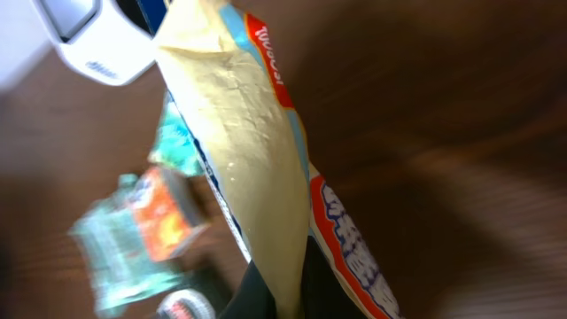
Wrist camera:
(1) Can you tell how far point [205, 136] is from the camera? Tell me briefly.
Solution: It's about 3.3 inches away.
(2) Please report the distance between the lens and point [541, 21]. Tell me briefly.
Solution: It's about 6.4 inches away.
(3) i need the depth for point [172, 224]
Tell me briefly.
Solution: Roughly 9.5 inches from the viewpoint.
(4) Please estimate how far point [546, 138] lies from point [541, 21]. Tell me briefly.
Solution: Somewhere around 2.7 inches.
